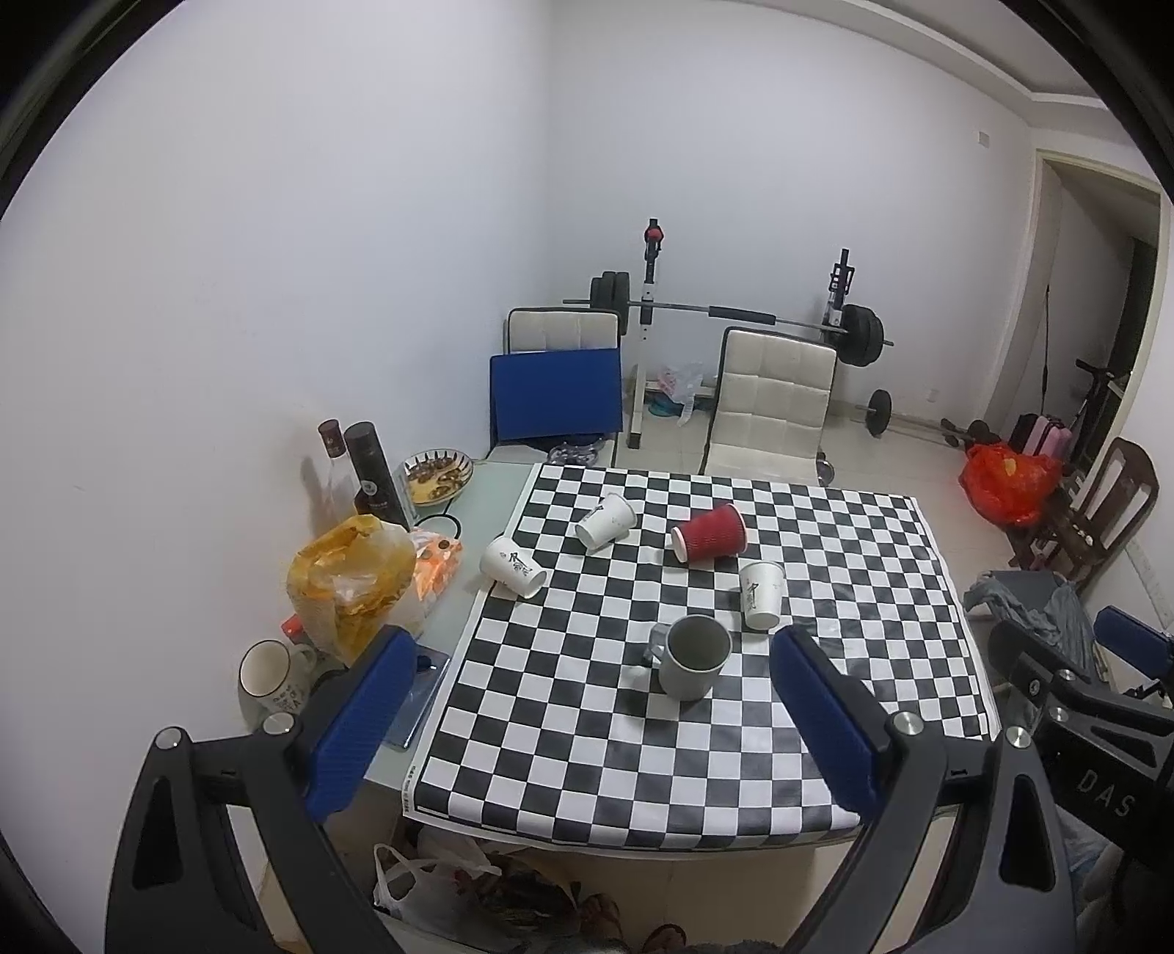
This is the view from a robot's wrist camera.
Operator: Which direction, right or left, gets the barbell rack at [734, 312] over to the snack bowl at [439, 475]?
[1] left
[2] right
Robot: [1] left
Operator: Horizontally in the image, is the snack bowl at [439, 475] on the left or the right of the checkered cloth at [844, 588]?
[1] right
[2] left
Robot: [2] left
Operator: Say whether the barbell rack at [734, 312] appears up or down from the snack bowl at [439, 475] in the image.
[1] up
[2] down
Robot: [1] up
Operator: Relative to the white mug, is the barbell rack at [734, 312] up or down in the image?
[1] up
[2] down
Robot: [1] up
Operator: Is the red ribbed paper cup too wide for fingers limited to a 4.3 centimeters opening?
[1] Yes
[2] No
Robot: [1] Yes
Operator: In the camera view, which way is the barbell rack at [734, 312] from the white mug: left or right?
[1] right
[2] left
Robot: [1] right
Operator: In this wrist-camera shot, is the snack bowl at [439, 475] to the right or the left of the red ribbed paper cup?
[1] left
[2] right
Robot: [1] left
